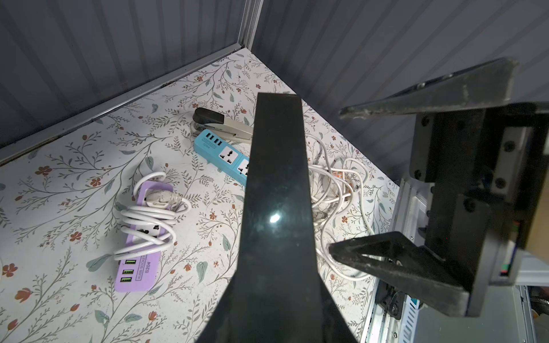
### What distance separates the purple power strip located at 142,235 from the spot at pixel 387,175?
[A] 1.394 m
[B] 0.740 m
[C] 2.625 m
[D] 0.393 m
[B]

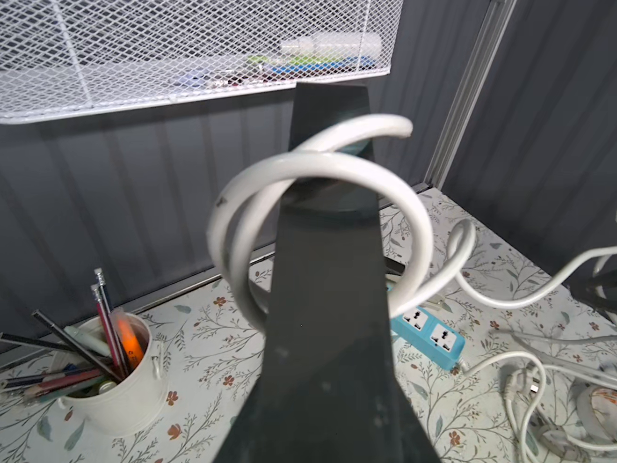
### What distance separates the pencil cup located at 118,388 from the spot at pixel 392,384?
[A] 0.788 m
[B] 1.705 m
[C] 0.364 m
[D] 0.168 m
[C]

